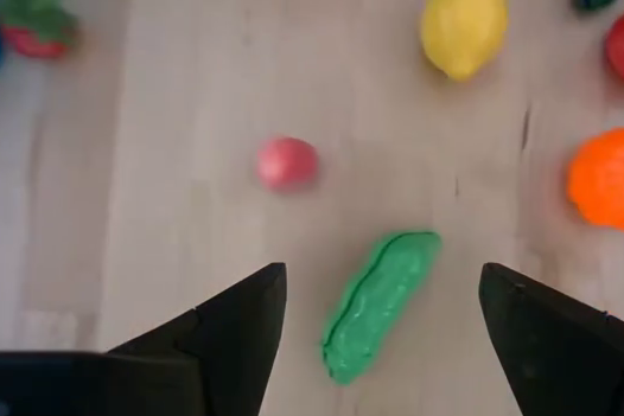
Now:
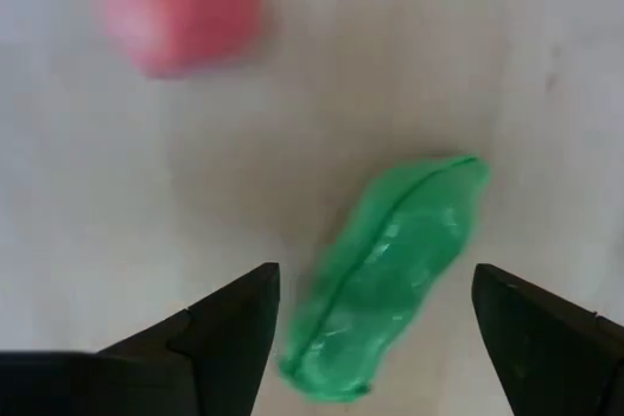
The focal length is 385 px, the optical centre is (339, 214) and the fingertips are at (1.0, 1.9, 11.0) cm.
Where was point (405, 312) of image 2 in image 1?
[392, 311]
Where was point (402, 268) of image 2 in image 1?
[390, 285]
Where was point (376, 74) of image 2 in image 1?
[369, 190]
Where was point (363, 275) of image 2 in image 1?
[367, 286]
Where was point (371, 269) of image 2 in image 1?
[372, 284]
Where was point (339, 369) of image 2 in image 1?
[355, 341]
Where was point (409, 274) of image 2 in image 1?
[394, 289]
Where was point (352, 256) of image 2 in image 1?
[361, 275]
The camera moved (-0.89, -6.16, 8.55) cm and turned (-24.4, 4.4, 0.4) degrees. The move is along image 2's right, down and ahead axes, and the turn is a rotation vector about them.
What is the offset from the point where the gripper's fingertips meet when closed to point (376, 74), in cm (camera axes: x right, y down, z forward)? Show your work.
In image 1: (369, 190)
Lens distortion: small
With the camera's turn undone = (369, 190) rotated by (24.4, -4.4, -0.4) degrees = (340, 10)
Shift in y = 10 - 74 = -64 px
Pixels from centre = 10 - 214 = -204 px
Depth = (focal length * move down - pixels from centre * move ahead) / shift = (385 * (-6.16) - (-204) * 8.55) / (-64) = (-2371.6 - (-1744.2)) / (-64) = -627.4 / (-64) = 9.8 cm
Right of the camera = (x - centre x) * depth / focal length = (376 - 339) * 9.8 / 385 = 0.9 cm
Down from the camera = (y - centre y) * depth / focal length = (74 - 214) * 9.8 / 385 = -3.6 cm
From the fingertips = (right, down, depth) - fingertips = (0.9, -3.6, 9.8) - (1.0, 1.9, 11.0) = (-0.1, -5.5, -1.2) cm
Between the fingers? no
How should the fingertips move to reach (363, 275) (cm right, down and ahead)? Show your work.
In image 1: (367, 286)
Lens distortion: small
With the camera's turn undone = (367, 286) rotated by (24.4, -4.4, -0.4) degrees = (337, 119)
Shift in y = 119 - 275 = -156 px
Pixels from centre = 119 - 214 = -95 px
Depth = (focal length * move down - pixels from centre * move ahead) / shift = (385 * (-6.16) - (-95) * 8.55) / (-156) = (-2371.6 - (-812.25)) / (-156) = -1559.35 / (-156) = 10.0 cm
Right of the camera = (x - centre x) * depth / focal length = (363 - 339) * 10.0 / 385 = 0.6 cm
Down from the camera = (y - centre y) * depth / focal length = (275 - 214) * 10.0 / 385 = 1.6 cm
From the fingertips = (right, down, depth) - fingertips = (0.6, 1.6, 10.0) - (1.0, 1.9, 11.0) = (-0.4, -0.3, -1.0) cm
Between the fingers? yes
